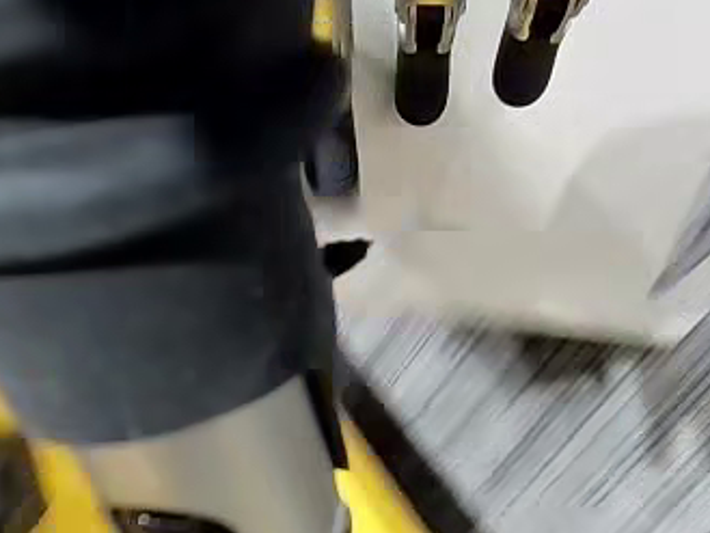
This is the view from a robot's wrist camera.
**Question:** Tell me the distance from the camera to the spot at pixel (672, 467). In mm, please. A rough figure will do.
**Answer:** 522

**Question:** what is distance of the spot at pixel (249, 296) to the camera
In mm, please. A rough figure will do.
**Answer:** 65

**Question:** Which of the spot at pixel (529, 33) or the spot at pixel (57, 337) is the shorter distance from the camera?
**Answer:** spot at pixel (57, 337)

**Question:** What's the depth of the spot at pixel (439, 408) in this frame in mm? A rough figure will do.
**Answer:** 644

